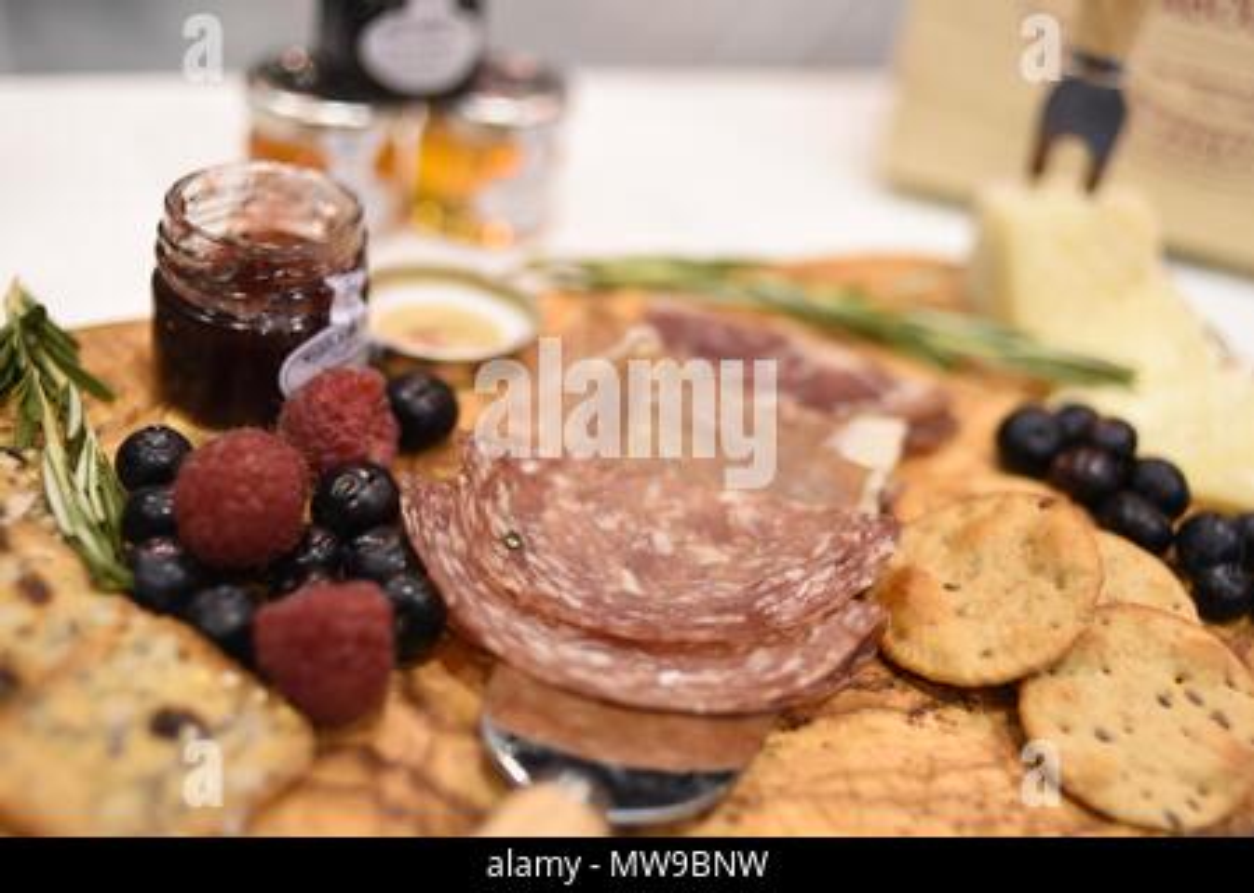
(1) If you measured from the camera, would the jar lid located at <303, 96> or the salami slice located at <635, 662> be closer?
Solution: The salami slice.
(2) Is it the case that the spot at pixel <210, 403> is closer to the camera than the rosemary sprig located at <839, 313>?
Solution: Yep.
(3) Distance from the salami slice located at <635, 662> to the jar lid located at <303, 96>?
Solution: 197 mm.
(4) Distance of the round cracker located at <990, 590> from camera < 600 mm?
Solution: Yep.
(5) What's the camera depth reading for the jam jar located at <255, 288>?
Solution: 443 mm.
(6) Work out which of the spot at pixel <96, 152> and the spot at pixel <1224, 604> is closer to the camera.
Solution: The spot at pixel <1224, 604>.
